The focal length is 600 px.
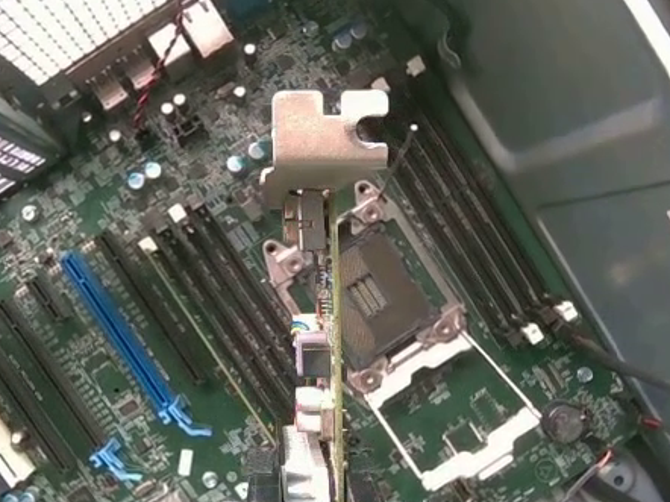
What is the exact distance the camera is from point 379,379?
0.996ft

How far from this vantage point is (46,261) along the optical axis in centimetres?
28.8

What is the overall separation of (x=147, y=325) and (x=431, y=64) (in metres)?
0.197

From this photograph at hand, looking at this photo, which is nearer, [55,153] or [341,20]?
[55,153]

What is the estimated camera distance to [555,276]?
323 mm

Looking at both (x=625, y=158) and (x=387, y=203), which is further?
(x=387, y=203)

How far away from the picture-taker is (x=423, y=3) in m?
0.295

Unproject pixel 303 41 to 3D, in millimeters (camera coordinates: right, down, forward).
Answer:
(-16, -106, 310)

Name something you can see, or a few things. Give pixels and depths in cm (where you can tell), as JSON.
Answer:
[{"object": "open CPU socket", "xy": [400, 316], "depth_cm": 31.1}, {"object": "motherboard", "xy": [82, 244], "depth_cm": 29.3}, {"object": "gpu", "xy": [332, 419]}]

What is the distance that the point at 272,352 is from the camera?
0.300 meters

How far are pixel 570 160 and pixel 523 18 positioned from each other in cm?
6.2

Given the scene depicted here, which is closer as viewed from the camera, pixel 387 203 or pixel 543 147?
pixel 543 147

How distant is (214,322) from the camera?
29.8cm

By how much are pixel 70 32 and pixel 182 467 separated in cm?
21.1

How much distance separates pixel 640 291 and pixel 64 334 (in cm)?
27.2

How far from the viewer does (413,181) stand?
1.030 ft

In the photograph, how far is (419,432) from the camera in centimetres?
31.3

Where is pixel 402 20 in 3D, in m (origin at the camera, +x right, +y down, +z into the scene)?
(0.034, -0.117, 0.316)
